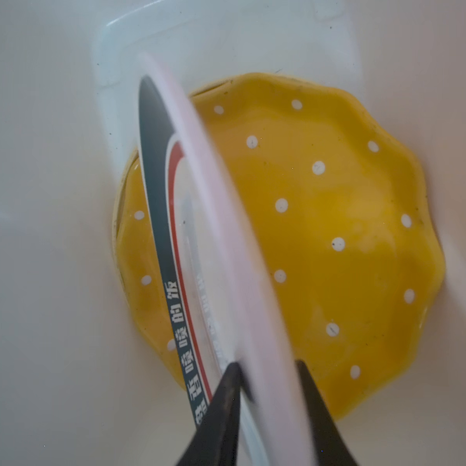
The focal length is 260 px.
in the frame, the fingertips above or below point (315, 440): Above.
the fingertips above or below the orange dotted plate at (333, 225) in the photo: Below.
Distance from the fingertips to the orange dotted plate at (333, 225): 3.6 in.
